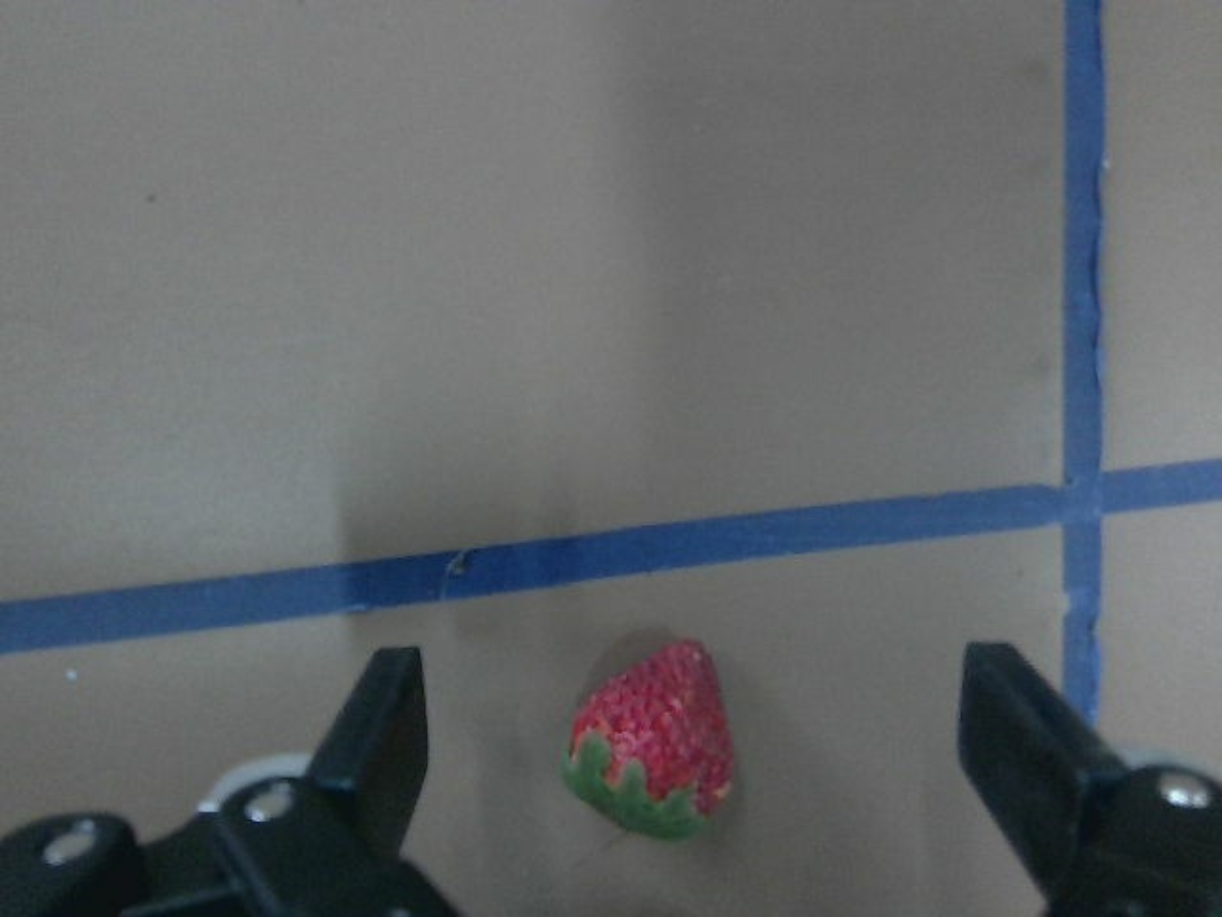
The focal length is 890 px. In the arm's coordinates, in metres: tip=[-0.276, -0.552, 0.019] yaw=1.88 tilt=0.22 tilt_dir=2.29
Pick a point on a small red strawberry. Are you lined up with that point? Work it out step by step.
Small red strawberry: at (652, 736)
Where the gripper would land: (666, 638)
Gap right in the image ≈ -0.006 m
Gap up in the image ≈ -0.012 m
Image right, in the arm's axes = (cos(yaw), sin(yaw)) = (cos(1.88), sin(1.88)) = (-0.304, 0.953)
Image up, in the arm's axes = (-sin(yaw), cos(yaw)) = (-0.953, -0.304)
Move = gap right × image right + gap up × image up = -0.006 × (-0.304, 0.953) + (-0.012) × (-0.953, -0.304) = (0.013, -0.002) m
Goal = tip + move = (-0.276, -0.552) + (0.013, -0.002) = (-0.263, -0.554) m
Distance to move = √(0.013² + (-0.002)²) = 0.013 m
Lined up (within 0.02 m)? 0.013 < 0.02, so yes
